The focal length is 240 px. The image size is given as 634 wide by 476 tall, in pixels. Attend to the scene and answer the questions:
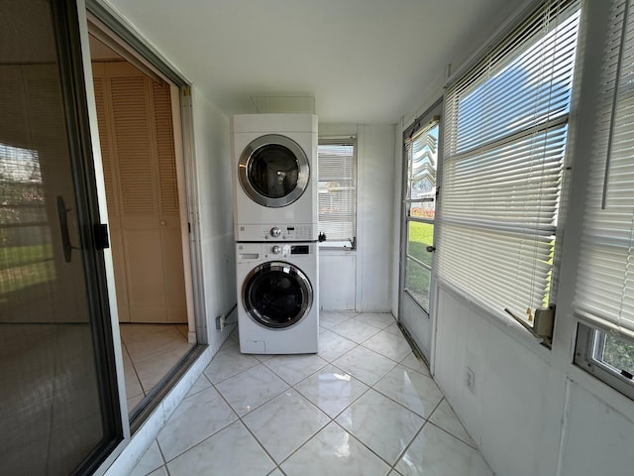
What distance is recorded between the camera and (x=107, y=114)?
2115 mm

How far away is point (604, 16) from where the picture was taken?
27.8 inches

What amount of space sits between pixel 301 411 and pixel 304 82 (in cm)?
228

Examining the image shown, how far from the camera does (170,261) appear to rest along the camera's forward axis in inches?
92.1

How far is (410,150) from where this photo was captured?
2328 mm

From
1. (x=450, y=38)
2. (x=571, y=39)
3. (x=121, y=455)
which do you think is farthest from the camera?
(x=450, y=38)

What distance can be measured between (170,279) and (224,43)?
2.03 m

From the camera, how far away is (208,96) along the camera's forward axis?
2.02 meters

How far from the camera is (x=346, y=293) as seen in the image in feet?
9.44

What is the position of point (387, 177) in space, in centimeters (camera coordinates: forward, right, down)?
(270, 80, -69)

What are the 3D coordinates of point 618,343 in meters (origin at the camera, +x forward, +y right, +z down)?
(0.70, 0.89, 0.31)

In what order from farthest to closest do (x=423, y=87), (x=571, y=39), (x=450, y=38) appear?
(x=423, y=87)
(x=450, y=38)
(x=571, y=39)

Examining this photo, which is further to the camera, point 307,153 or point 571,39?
point 307,153

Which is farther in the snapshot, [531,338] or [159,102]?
[159,102]

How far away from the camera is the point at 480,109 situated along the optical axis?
125 centimetres

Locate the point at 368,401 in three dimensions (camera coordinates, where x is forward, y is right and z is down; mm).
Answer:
(1579, 338, 1079)

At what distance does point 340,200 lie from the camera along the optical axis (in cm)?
278

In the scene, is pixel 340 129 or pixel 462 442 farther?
pixel 340 129

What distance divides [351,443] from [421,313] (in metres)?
1.17

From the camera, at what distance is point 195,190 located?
6.05 feet

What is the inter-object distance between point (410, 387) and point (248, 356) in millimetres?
1310

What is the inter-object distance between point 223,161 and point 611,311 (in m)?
2.60

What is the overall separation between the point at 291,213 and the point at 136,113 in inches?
67.1
